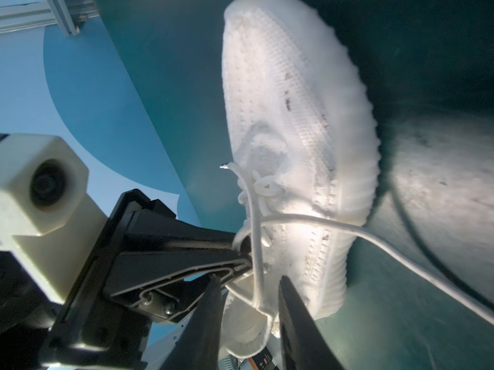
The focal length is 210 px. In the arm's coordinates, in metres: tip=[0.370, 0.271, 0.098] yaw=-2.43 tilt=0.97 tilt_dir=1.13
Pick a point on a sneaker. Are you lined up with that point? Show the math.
Sneaker: pixel (304, 143)
Where the gripper would land, going straight down: (317, 224)
Offset right in the picture ~ -0.023 m
Offset up in the picture ~ 0.038 m
Picture right, in the arm's axes = (cos(yaw), sin(yaw)) = (cos(-2.43), sin(-2.43)) = (-0.757, -0.653)
Picture up, in the arm's axes = (-sin(yaw), cos(yaw)) = (0.653, -0.757)
Move = offset right * picture right + offset up * picture up = -0.023 * (-0.757, -0.653) + 0.038 * (0.653, -0.757) = (0.042, -0.014) m
Target = tip + move = (0.370, 0.271) + (0.042, -0.014) = (0.412, 0.257) m
Distance to move = sqrt(0.042**2 + (-0.014)**2) = 0.044 m
Lined up (within 0.02 m)? 0.044 >= 0.02, so no
